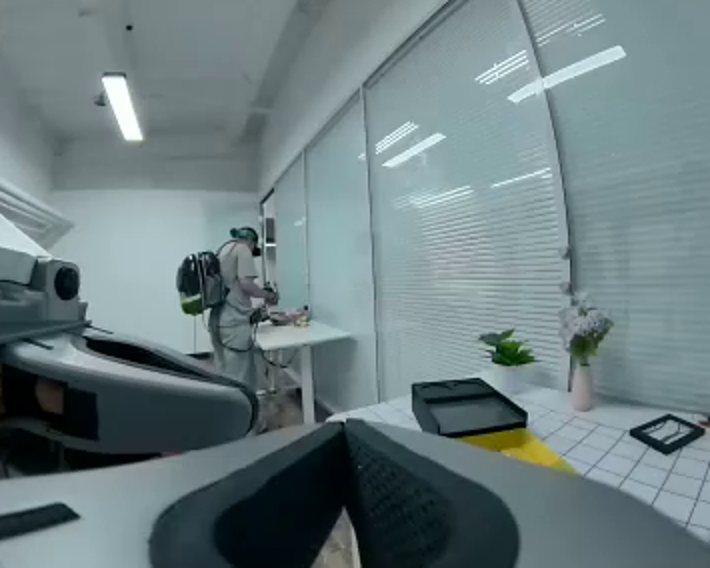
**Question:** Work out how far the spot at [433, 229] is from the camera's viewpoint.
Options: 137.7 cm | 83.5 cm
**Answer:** 137.7 cm

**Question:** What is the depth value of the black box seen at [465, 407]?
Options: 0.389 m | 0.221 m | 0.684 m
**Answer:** 0.684 m

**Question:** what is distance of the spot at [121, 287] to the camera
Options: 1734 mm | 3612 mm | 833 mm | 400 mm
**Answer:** 3612 mm

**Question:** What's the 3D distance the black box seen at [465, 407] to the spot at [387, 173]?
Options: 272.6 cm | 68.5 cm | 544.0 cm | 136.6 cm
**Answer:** 136.6 cm

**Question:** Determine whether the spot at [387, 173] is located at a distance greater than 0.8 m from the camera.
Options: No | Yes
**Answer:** Yes

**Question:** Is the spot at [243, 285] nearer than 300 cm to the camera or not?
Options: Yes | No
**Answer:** Yes

